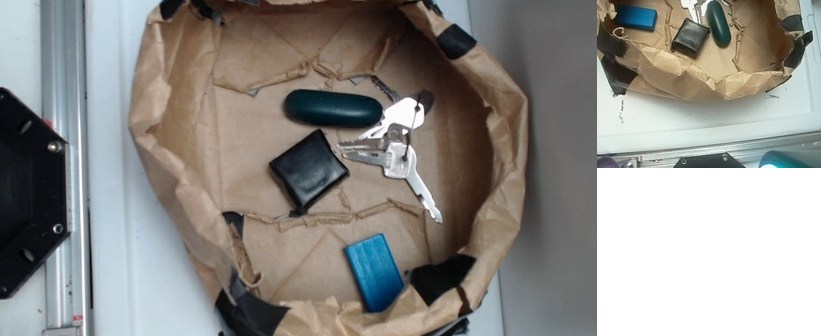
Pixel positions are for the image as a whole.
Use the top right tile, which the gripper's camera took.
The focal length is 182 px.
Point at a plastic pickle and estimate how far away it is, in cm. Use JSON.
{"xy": [719, 22], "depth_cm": 27.1}
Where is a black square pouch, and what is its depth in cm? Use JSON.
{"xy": [691, 36], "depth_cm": 27.2}
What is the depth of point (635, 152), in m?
0.285
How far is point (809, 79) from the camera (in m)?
0.283
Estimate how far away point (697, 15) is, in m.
0.291
